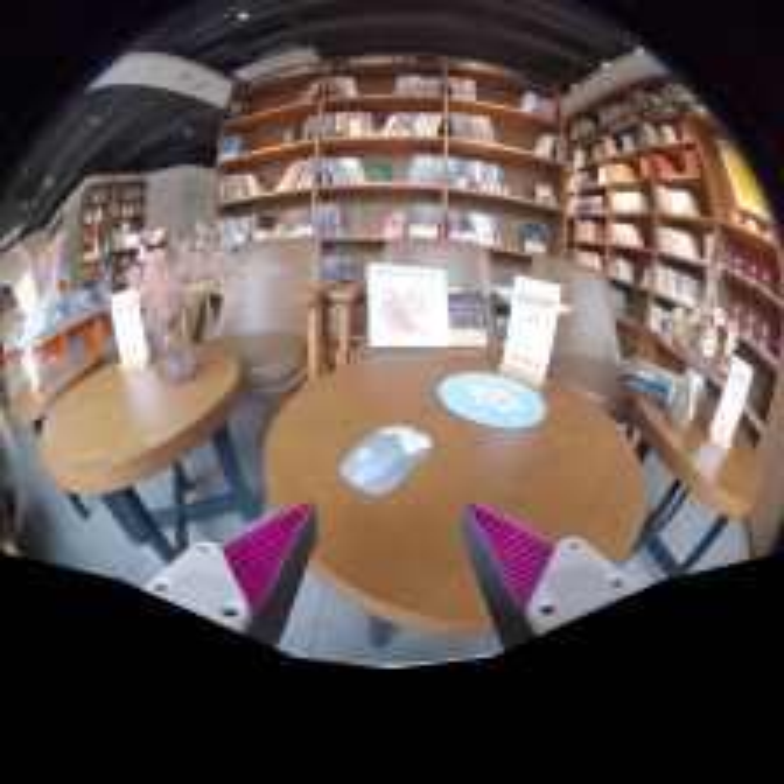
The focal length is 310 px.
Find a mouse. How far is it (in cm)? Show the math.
Location: (383, 460)
Edges: (367, 439), (404, 476)
Size in pixels = √((404 - 367)² + (476 - 439)²) = 52 px
Actual size ≈ 6.1 cm
Depth = focal length × actual size / size in pixels = 310 × 6.1 / 52 = 36.4 cm
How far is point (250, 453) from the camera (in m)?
1.17
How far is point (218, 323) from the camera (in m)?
1.18
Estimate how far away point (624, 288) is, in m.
2.45
